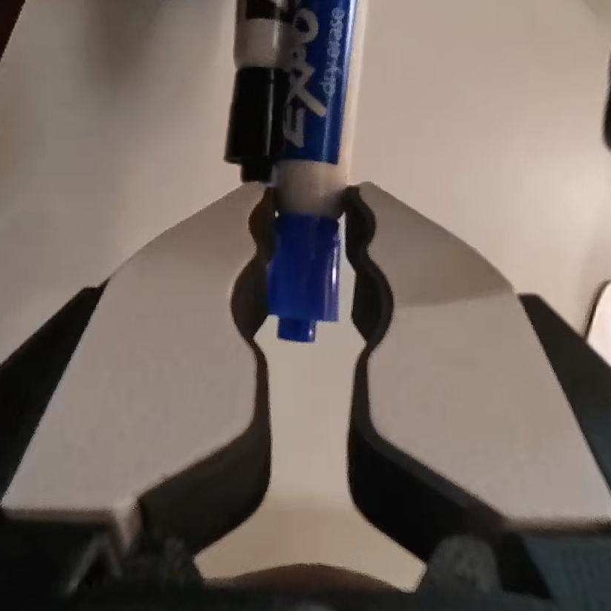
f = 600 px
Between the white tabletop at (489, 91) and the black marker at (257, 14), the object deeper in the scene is the white tabletop.
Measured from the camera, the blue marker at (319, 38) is 0.129 m away.
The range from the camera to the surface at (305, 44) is 0.130 m.
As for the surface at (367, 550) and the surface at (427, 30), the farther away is the surface at (367, 550).
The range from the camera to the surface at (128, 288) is 0.097 m.
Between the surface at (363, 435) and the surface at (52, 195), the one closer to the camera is the surface at (363, 435).
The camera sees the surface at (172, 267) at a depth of 0.101 m.
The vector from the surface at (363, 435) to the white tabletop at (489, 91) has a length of 0.305 m.
